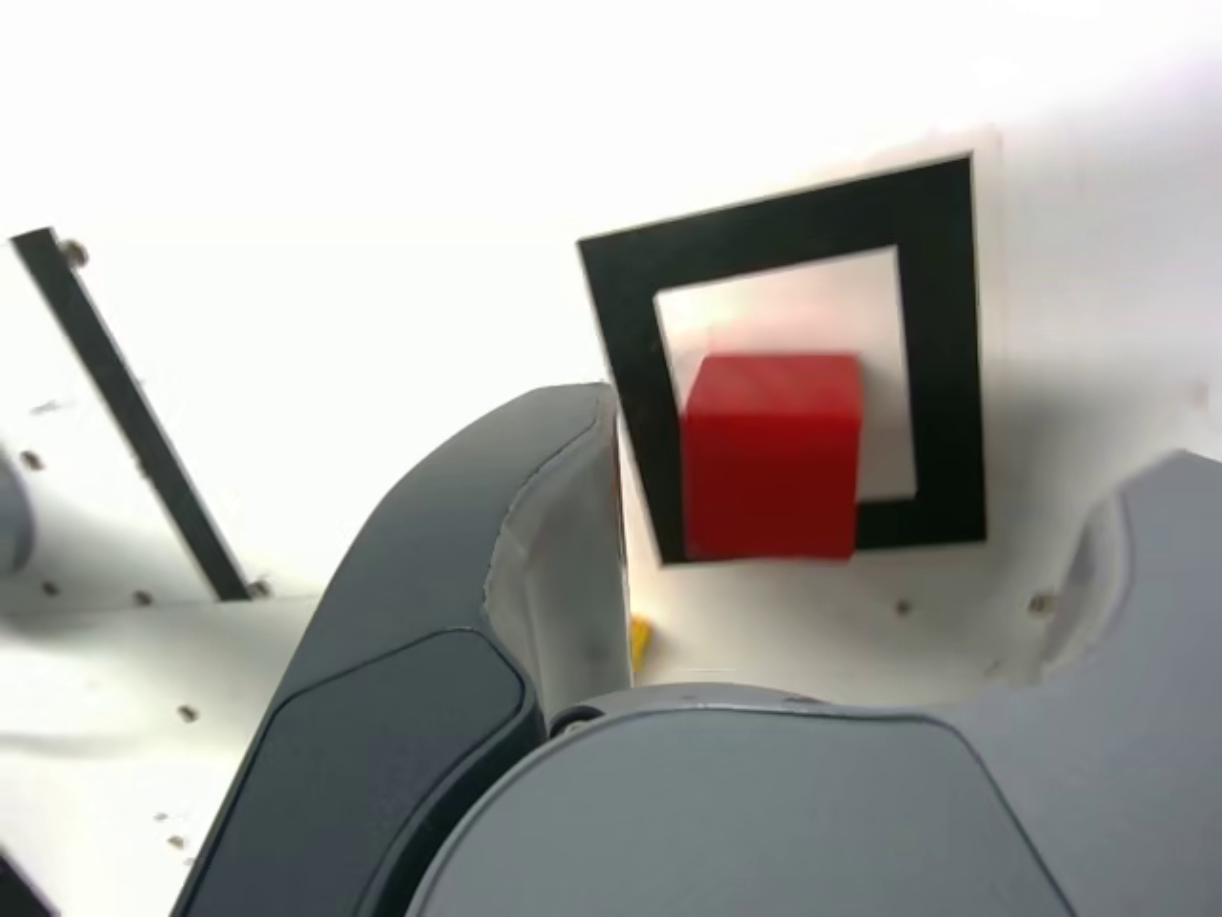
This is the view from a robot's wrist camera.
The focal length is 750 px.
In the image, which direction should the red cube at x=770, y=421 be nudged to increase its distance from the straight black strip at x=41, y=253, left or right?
right
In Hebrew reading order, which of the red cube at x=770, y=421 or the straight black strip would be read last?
the straight black strip
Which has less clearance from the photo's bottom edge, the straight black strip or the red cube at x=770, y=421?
the red cube
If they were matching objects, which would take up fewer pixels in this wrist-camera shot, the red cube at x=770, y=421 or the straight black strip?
the straight black strip
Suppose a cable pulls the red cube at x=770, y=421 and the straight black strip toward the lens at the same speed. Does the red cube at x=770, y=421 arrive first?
yes
